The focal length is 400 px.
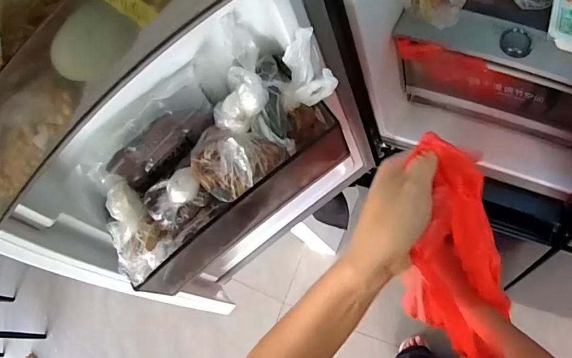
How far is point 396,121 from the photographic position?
69.4 centimetres

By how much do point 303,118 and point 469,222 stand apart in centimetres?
19.6

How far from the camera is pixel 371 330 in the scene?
4.202 ft

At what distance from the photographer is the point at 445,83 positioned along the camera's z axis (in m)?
0.58

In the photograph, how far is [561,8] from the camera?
41.3 cm

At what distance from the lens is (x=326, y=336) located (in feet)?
1.06

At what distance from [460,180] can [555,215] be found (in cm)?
47.4

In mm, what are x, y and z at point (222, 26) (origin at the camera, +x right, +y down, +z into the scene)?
(-67, -141, 360)

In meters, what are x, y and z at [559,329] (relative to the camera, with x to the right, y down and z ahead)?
(0.960, 0.561, 1.137)

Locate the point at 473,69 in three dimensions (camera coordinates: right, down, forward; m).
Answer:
(0.265, -0.164, 0.524)

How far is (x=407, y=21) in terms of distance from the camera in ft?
1.70

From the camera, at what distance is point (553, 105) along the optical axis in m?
0.51

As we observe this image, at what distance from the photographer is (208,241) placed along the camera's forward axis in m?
0.39

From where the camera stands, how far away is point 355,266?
29.5 centimetres
